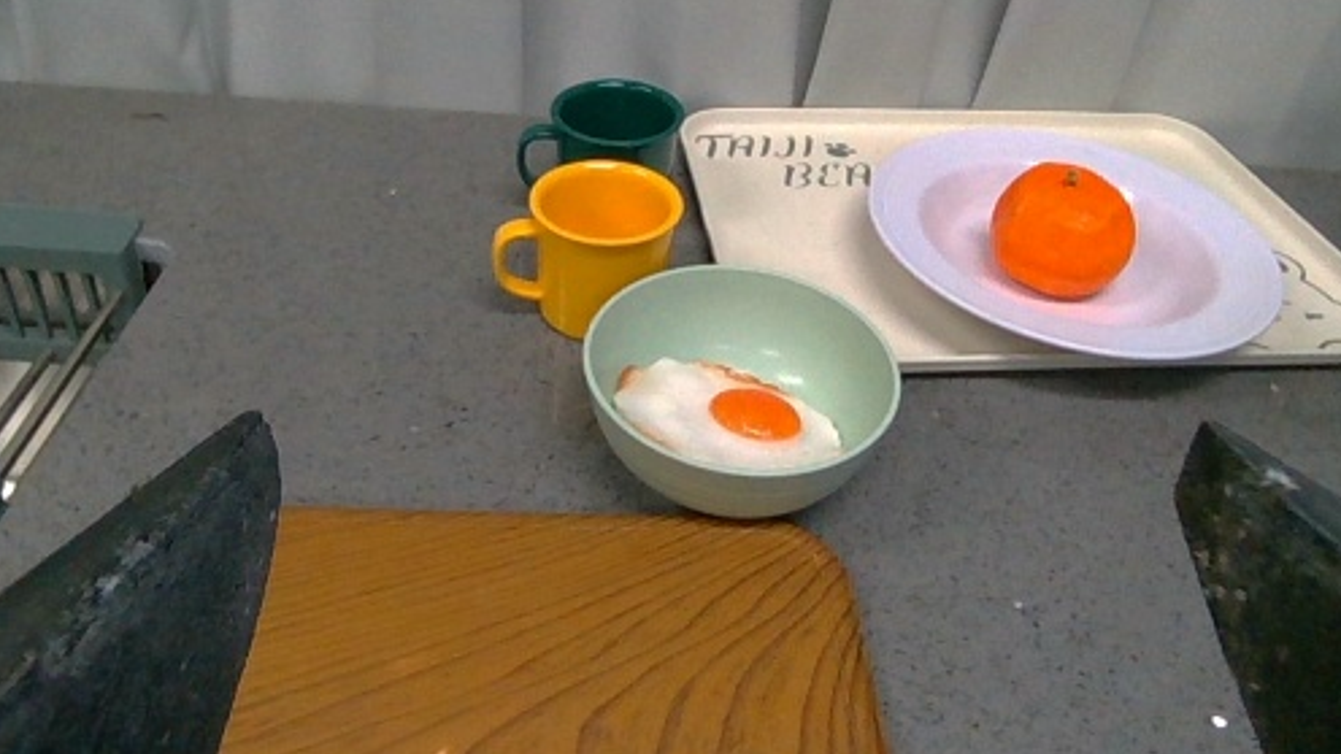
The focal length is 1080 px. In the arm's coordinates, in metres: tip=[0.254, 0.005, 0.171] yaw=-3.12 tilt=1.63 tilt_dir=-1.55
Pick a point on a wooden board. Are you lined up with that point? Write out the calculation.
Wooden board: pixel (488, 698)
Where the gripper would land if lowered straight down: below the picture
Offset right in the picture ≈ -0.048 m
Offset up in the picture ≈ 0.178 m
Picture right, in the arm's axes = (cos(yaw), sin(yaw)) = (cos(-3.12), sin(-3.12)) = (-1.000, -0.022)
Picture up, in the arm's axes = (-sin(yaw), cos(yaw)) = (0.022, -1.000)
Move = offset right × picture right + offset up × picture up = -0.048 × (-1.000, -0.022) + 0.178 × (0.022, -1.000) = (0.052, -0.177) m
New position = tip + move = (0.254, 0.005) + (0.052, -0.177) = (0.306, -0.172) m
Distance to move = √(0.052² + (-0.177)²) = 0.184 m
Lined up (within 0.02 m)? 0.184 ≥ 0.02, so no
